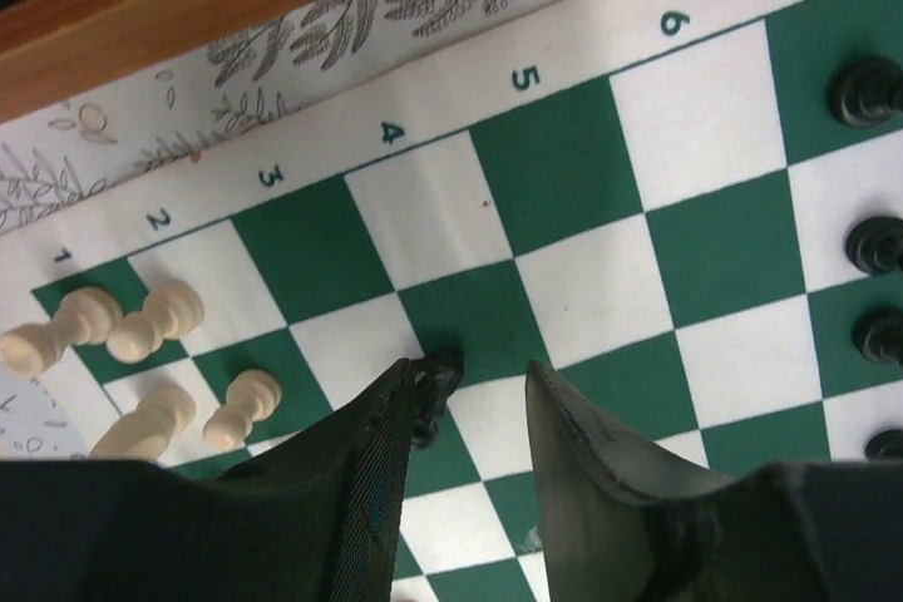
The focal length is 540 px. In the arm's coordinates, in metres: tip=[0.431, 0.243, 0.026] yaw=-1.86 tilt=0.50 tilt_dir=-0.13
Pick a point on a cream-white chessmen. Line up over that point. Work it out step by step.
Cream-white chessmen: at (31, 345)
Where the gripper would land: (476, 346)
Error right in the picture: about -0.116 m
Error up in the picture: about 0.010 m
Picture right, in the arm's axes = (cos(yaw), sin(yaw)) = (cos(-1.86), sin(-1.86)) = (-0.285, -0.958)
Picture up, in the arm's axes = (-sin(yaw), cos(yaw)) = (0.958, -0.285)
Move = error right * picture right + error up * picture up = -0.116 * (-0.285, -0.958) + 0.010 * (0.958, -0.285) = (0.043, 0.108) m
Target = tip + move = (0.431, 0.243) + (0.043, 0.108) = (0.474, 0.351) m
Distance to move = sqrt(0.043^2 + 0.108^2) = 0.116 m
Lined up before the move (within 0.02 m)? 0.116 >= 0.02, so no
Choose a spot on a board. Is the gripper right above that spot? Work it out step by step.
Board: at (577, 197)
Where the gripper would land: (476, 346)
Error right in the picture: about 0.027 m
Error up in the picture: about 0.046 m
Picture right, in the arm's axes = (cos(yaw), sin(yaw)) = (cos(-1.86), sin(-1.86)) = (-0.285, -0.958)
Picture up, in the arm's axes = (-sin(yaw), cos(yaw)) = (0.958, -0.285)
Move = error right * picture right + error up * picture up = 0.027 * (-0.285, -0.958) + 0.046 * (0.958, -0.285) = (0.036, -0.039) m
Target = tip + move = (0.431, 0.243) + (0.036, -0.039) = (0.467, 0.204) m
Distance to move = sqrt(0.036^2 + (-0.039)^2) = 0.053 m
Lined up (within 0.02 m)? 0.053 >= 0.02, so no
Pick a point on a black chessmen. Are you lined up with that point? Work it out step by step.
Black chessmen: at (877, 93)
Where the gripper would land: (476, 346)
Error right in the picture: about 0.093 m
Error up in the picture: about 0.072 m
Picture right, in the arm's axes = (cos(yaw), sin(yaw)) = (cos(-1.86), sin(-1.86)) = (-0.285, -0.958)
Picture up, in the arm's axes = (-sin(yaw), cos(yaw)) = (0.958, -0.285)
Move = error right * picture right + error up * picture up = 0.093 * (-0.285, -0.958) + 0.072 * (0.958, -0.285) = (0.042, -0.110) m
Target = tip + move = (0.431, 0.243) + (0.042, -0.110) = (0.473, 0.133) m
Distance to move = sqrt(0.042^2 + (-0.110)^2) = 0.118 m
Lined up (within 0.02 m)? 0.118 >= 0.02, so no
